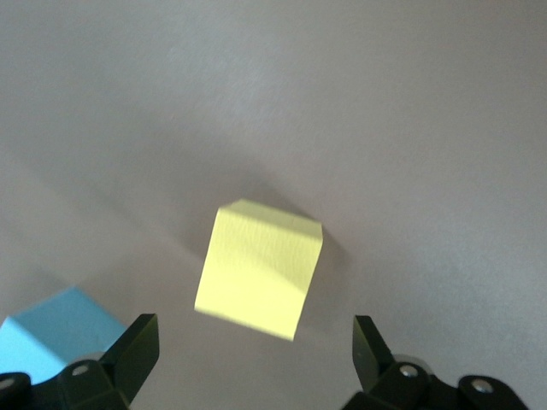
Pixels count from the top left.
1. To back away from the light blue block located at [65, 328], should the gripper move toward the right or left side of the image?
right
2. If the yellow block located at [265, 248] were pushed toward the left edge of the photo, would it get horizontally farther from the light blue block located at [65, 328]?
no
